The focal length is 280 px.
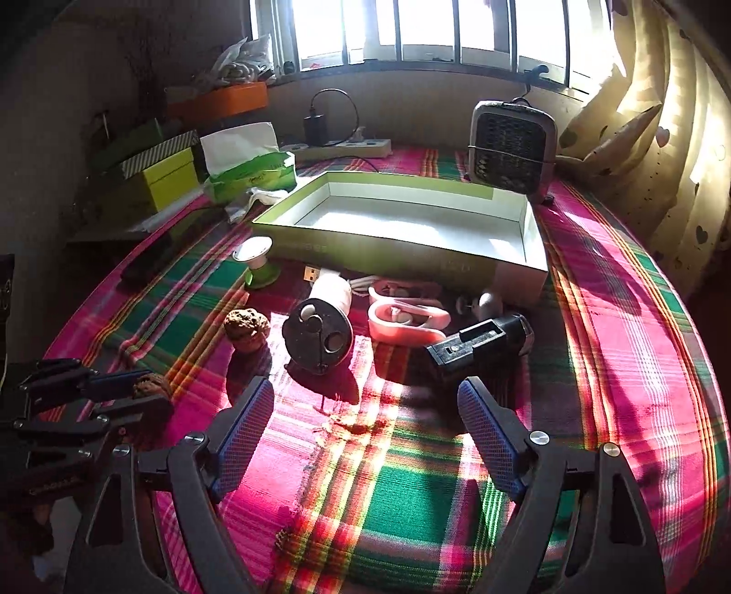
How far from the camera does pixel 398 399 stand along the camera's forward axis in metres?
0.144

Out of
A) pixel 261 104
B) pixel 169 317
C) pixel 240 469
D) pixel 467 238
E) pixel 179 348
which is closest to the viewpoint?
pixel 240 469

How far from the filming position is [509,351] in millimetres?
143

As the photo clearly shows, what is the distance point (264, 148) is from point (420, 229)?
0.290 metres

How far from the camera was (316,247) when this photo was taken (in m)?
0.218

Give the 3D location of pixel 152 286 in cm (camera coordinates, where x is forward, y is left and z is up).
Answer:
(24.5, 23.1, 2.2)

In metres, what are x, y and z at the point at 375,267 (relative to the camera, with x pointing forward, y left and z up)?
(0.210, -0.009, 0.030)

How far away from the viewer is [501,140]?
0.279 meters

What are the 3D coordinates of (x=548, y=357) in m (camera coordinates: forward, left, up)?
(0.151, -0.120, -0.033)

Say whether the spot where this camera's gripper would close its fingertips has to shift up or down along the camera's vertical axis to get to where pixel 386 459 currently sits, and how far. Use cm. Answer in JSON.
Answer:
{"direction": "down", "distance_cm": 3.7}

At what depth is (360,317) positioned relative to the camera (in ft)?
0.625

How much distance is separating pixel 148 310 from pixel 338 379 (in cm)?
20.8

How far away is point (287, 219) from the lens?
274 millimetres

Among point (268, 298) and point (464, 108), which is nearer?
point (268, 298)

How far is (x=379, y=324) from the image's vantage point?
16.3 centimetres

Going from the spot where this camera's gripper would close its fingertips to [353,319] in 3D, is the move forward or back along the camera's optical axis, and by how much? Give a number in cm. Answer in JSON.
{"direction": "forward", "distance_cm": 6.0}

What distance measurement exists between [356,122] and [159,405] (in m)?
0.714

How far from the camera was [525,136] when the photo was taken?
0.839 feet

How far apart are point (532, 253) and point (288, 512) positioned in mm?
248

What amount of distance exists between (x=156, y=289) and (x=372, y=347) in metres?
0.240

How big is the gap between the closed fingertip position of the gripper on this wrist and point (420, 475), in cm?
5.2

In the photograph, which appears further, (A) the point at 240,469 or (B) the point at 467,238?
(B) the point at 467,238

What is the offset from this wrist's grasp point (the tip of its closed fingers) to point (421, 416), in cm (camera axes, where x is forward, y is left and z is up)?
(0.7, -2.9, -2.0)

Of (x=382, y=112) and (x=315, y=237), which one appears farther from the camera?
(x=382, y=112)

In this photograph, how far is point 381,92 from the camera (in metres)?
0.535

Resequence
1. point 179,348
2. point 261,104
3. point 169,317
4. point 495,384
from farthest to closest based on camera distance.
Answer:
1. point 261,104
2. point 169,317
3. point 179,348
4. point 495,384

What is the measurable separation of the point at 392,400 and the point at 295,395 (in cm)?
5.4
